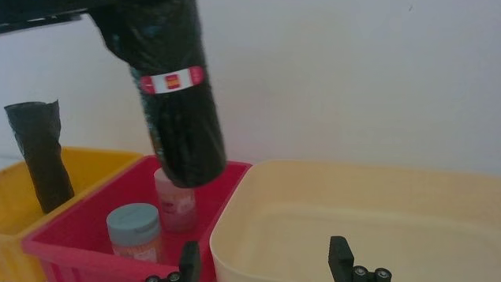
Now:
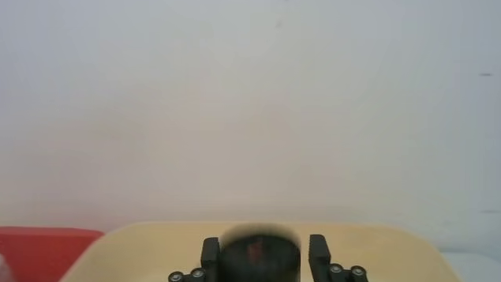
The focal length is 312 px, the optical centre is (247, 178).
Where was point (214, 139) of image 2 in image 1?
[323, 89]
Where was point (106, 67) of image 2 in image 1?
[240, 30]
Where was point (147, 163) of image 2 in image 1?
[262, 111]
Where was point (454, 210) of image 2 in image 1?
out of view
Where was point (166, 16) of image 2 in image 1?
out of view
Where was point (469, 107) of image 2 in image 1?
out of view
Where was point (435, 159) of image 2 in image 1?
out of view
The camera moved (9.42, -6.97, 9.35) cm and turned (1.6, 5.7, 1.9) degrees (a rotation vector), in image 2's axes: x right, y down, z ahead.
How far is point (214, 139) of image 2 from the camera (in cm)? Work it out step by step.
In image 1: (323, 89)
Lens distortion: small
With the camera's turn undone = (323, 89) rotated by (-1.6, -5.7, -1.9) degrees = (288, 98)
Parallax in x = 288 − 214 = 74 px
Pixels from centre = 288 − 247 = 41 px
Depth = (focal length × move right − pixels from centre × move ahead) / parallax = (312 × 9.42 − 41 × 9.35) / 74 = (2939.04 − 383.35) / 74 = 2555.69 / 74 = 34.5 cm
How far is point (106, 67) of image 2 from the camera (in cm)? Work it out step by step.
In image 1: (240, 30)
Lens distortion: small
With the camera's turn undone = (240, 30) rotated by (-1.6, -5.7, -1.9) degrees = (204, 40)
Parallax in x = 204 − 106 = 98 px
Pixels from centre = 204 − 247 = -43 px
Depth = (focal length × move right − pixels from centre × move ahead) / parallax = (312 × 9.42 − (-43) × 9.35) / 98 = (2939.04 − (-402.05)) / 98 = 3341.09 / 98 = 34.1 cm
